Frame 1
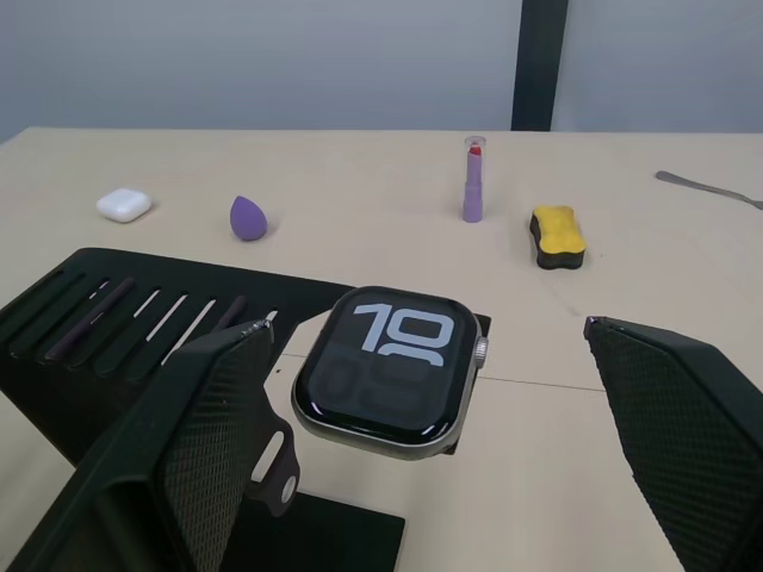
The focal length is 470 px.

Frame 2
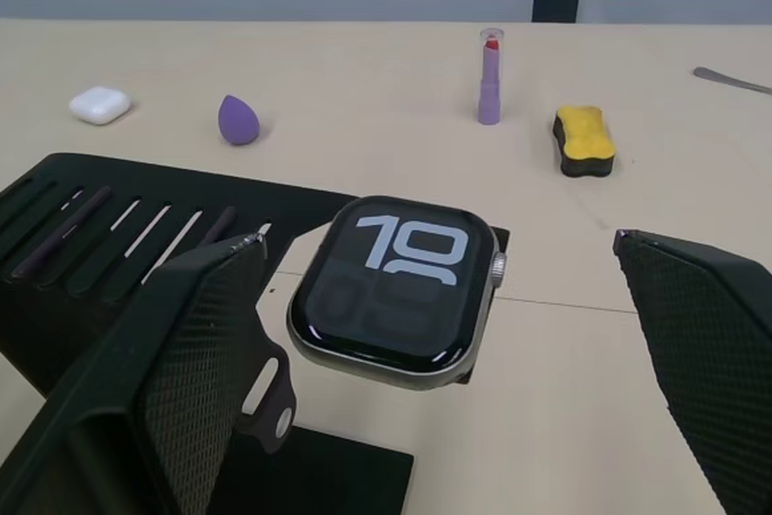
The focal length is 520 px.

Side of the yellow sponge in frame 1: right.
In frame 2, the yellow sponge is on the right.
